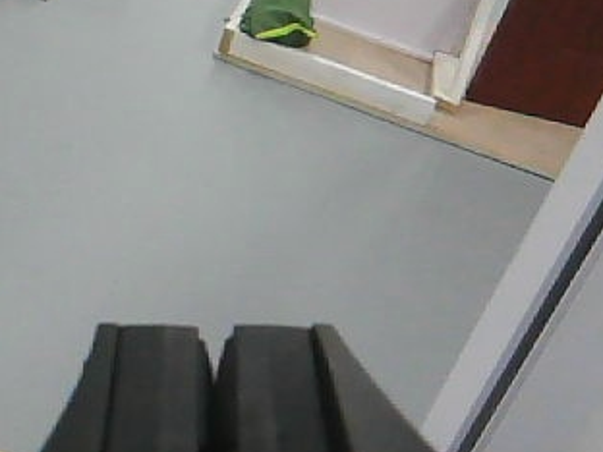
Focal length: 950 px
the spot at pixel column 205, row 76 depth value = 2.43 m.
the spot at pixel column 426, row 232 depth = 2.18 m.
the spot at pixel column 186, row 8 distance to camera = 2.74 m.
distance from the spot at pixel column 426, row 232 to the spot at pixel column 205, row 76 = 0.70 m.
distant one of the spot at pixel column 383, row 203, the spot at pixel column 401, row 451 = The spot at pixel column 383, row 203.
